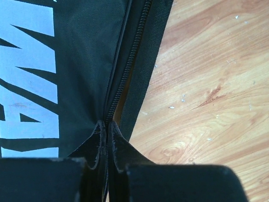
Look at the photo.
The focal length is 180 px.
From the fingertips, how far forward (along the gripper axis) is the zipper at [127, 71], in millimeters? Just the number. 28
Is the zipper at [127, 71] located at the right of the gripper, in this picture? yes
